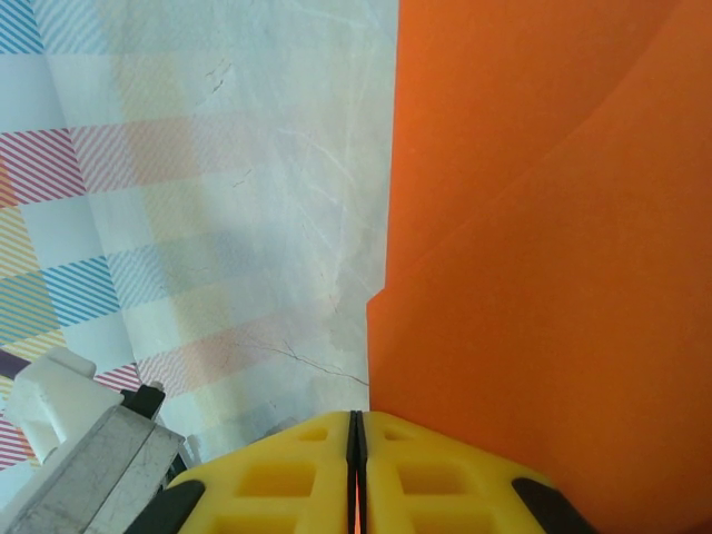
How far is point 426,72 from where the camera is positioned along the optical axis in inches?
2.36

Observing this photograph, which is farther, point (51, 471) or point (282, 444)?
point (51, 471)

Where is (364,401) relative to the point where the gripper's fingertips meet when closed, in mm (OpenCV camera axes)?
(2, -4, 9)

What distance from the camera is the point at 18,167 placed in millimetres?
531

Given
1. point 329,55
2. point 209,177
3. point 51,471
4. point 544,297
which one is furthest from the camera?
point 209,177

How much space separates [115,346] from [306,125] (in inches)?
25.96

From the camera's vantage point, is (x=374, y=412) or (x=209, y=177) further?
(x=209, y=177)

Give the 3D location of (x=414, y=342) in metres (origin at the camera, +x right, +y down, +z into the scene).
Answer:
(0.011, 0.013, 0.076)

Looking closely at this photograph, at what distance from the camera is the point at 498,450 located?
67 millimetres

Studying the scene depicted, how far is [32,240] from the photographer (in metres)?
0.557

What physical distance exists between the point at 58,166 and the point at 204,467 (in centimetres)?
62.1

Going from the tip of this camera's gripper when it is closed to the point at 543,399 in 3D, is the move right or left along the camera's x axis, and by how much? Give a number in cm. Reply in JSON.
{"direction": "right", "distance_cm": 2.4}

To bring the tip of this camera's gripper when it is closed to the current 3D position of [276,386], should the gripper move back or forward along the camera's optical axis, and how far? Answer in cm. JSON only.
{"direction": "forward", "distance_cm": 5.8}

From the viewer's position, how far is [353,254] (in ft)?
0.293

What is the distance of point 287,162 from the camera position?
0.101 metres

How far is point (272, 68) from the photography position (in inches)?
3.74

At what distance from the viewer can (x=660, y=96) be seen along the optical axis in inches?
1.57

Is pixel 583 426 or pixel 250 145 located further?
pixel 250 145

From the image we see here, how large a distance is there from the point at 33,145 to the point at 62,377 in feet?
1.778

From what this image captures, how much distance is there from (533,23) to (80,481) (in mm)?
126

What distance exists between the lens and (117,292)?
0.583 m

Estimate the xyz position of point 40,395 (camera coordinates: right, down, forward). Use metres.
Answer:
(-0.087, 0.036, 0.122)

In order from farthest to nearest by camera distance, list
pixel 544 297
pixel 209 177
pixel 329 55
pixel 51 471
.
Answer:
pixel 209 177 → pixel 51 471 → pixel 329 55 → pixel 544 297

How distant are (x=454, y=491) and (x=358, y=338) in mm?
37

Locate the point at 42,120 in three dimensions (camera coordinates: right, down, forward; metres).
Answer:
(-0.379, -0.182, 0.533)

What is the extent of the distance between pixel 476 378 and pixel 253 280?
9.2 centimetres

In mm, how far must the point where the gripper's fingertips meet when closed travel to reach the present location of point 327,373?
24
